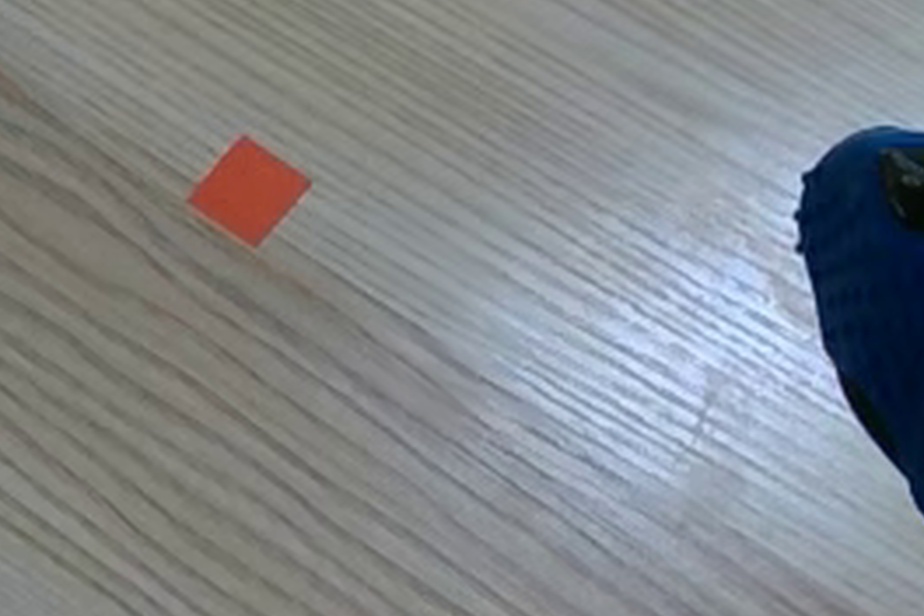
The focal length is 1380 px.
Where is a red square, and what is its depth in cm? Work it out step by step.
Pixel: (253, 187)
Endpoints: (217, 229), (277, 156)
Size in the image = √((277 − 217)² + (229 − 156)²) = 94 px
True size ≈ 2.1 cm
Distance from the camera = focal length × true size / size in the image = 1380 × 2.1 / 94 = 30.8 cm
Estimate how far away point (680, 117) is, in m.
0.323
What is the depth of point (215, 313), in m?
0.290
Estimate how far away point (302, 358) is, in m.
0.288
